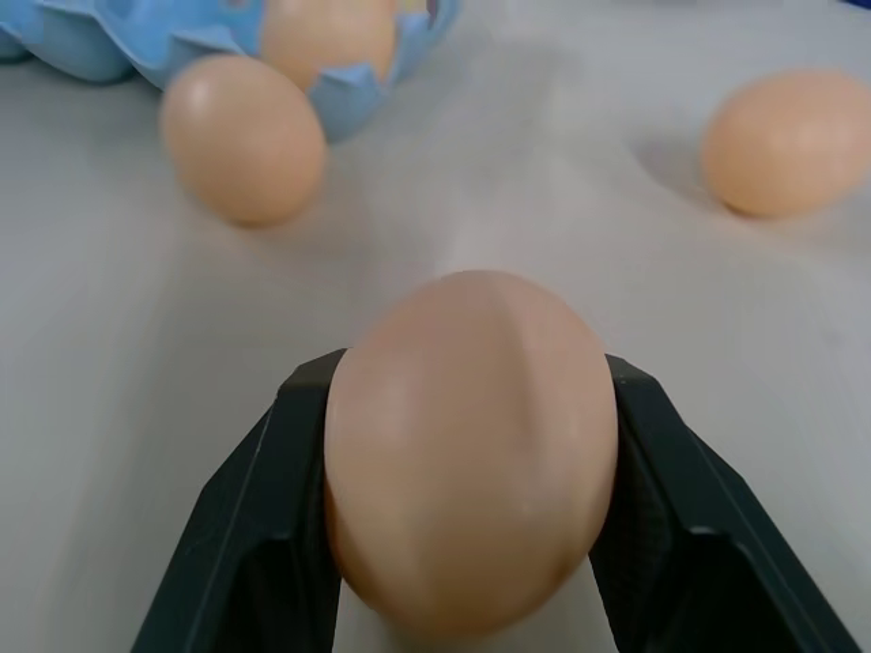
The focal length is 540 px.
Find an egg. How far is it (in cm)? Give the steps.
Position in the image: (470, 427)
Endpoints: (326, 458), (616, 451)
Apparent size = √((616 − 326)² + (458 − 451)²) = 290 px
True size ≈ 3.6 cm
Depth = focal length × true size ÷ apparent size = 540 × 3.6 ÷ 290 = 6.7 cm
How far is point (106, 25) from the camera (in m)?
0.177
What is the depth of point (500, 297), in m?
0.072
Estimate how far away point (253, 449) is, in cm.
6.5
